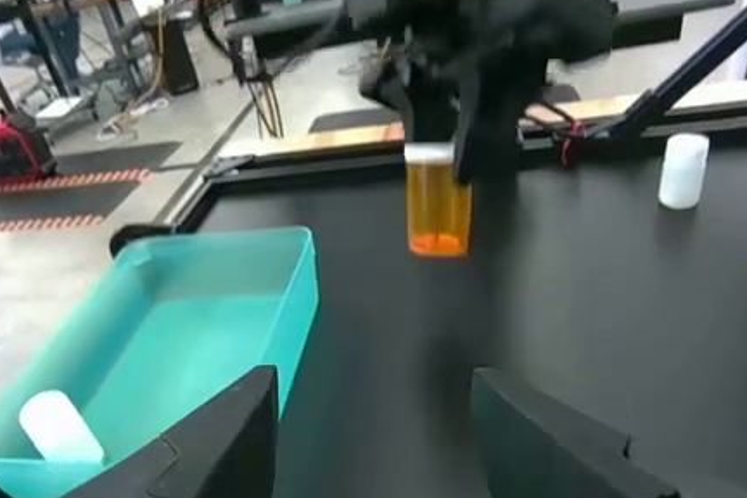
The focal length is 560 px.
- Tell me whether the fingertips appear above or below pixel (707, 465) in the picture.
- Above
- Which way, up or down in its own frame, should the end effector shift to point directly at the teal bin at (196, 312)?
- Down
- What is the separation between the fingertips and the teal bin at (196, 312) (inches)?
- Roughly 17.3 inches
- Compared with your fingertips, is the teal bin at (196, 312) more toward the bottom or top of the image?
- Top
